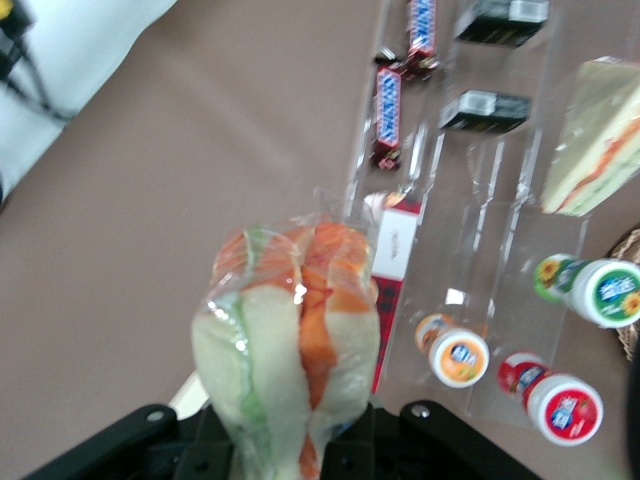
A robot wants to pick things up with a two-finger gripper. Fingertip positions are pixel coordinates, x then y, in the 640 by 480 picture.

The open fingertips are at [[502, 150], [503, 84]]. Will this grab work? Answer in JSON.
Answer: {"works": true}

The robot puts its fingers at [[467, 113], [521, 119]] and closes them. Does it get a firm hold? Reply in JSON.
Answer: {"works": false, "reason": "finger_hits_object"}

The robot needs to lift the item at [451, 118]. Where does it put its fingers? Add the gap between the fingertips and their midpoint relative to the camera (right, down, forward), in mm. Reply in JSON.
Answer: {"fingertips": [[482, 140], [491, 90]], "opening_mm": 54, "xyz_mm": [176, -136, 416]}

